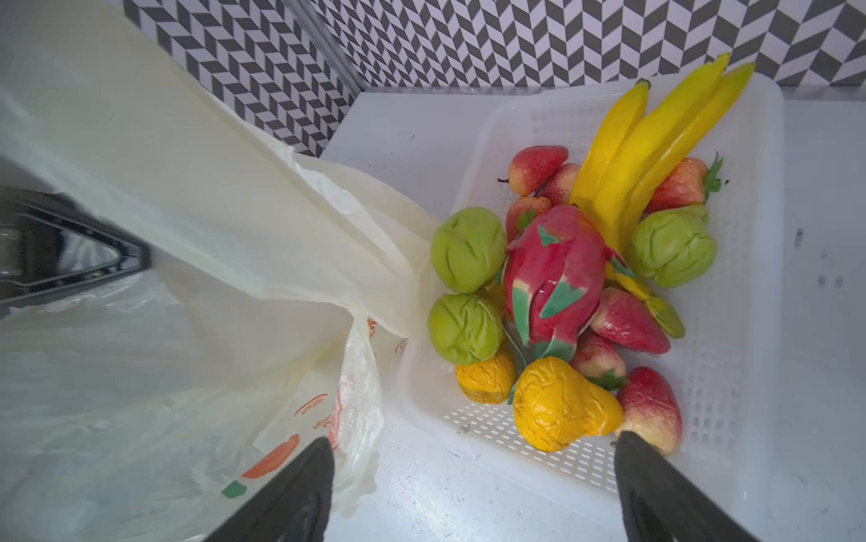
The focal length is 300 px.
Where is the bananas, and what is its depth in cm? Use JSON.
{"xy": [656, 140], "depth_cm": 25.5}
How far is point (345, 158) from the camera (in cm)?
66.1
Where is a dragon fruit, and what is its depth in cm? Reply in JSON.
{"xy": [553, 272], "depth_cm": 24.2}
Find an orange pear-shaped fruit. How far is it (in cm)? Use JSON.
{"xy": [562, 403], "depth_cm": 22.3}
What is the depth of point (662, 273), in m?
0.27
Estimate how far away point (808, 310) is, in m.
0.27
